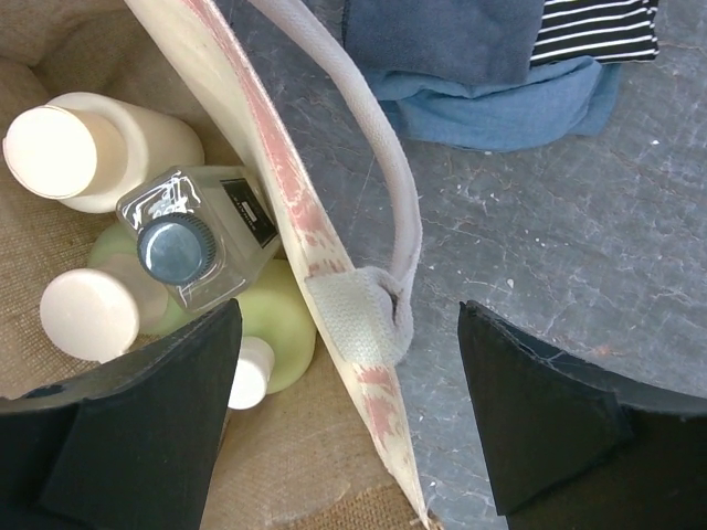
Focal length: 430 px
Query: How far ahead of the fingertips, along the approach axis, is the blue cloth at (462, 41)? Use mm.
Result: 244
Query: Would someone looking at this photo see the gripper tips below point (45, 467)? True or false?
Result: False.
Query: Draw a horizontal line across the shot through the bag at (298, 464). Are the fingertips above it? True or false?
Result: True.
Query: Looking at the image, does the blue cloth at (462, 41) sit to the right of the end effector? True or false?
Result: True.
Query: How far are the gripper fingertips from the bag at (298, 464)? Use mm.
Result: 111
